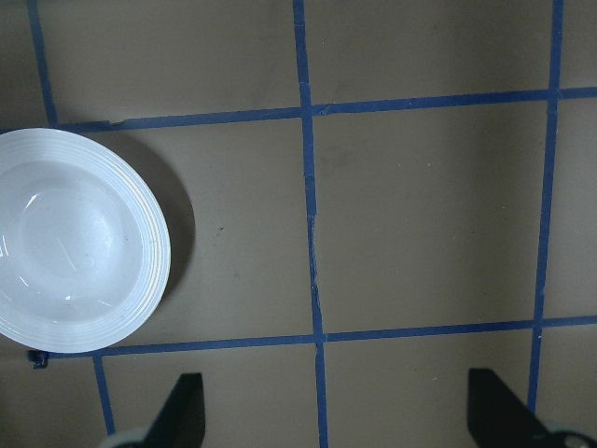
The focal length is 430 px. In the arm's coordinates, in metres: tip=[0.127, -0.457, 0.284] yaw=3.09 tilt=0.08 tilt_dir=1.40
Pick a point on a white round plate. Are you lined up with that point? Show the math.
White round plate: at (86, 243)
Going straight down, the gripper lands at: (315, 233)
Offset right in the picture ≈ -0.232 m
Offset up in the picture ≈ -0.005 m
Picture right, in the arm's axes = (cos(yaw), sin(yaw)) = (cos(3.09), sin(3.09)) = (-0.999, 0.052)
Picture up, in the arm's axes = (-sin(yaw), cos(yaw)) = (-0.052, -0.999)
Move = offset right × picture right + offset up × picture up = -0.232 × (-0.999, 0.052) + (-0.005) × (-0.052, -0.999) = (0.232, -0.007) m
New position = tip + move = (0.127, -0.457) + (0.232, -0.007) = (0.359, -0.464) m
Distance to move = √(0.232² + (-0.007)²) = 0.232 m
Lined up (within 0.02 m)? 0.232 ≥ 0.02, so no
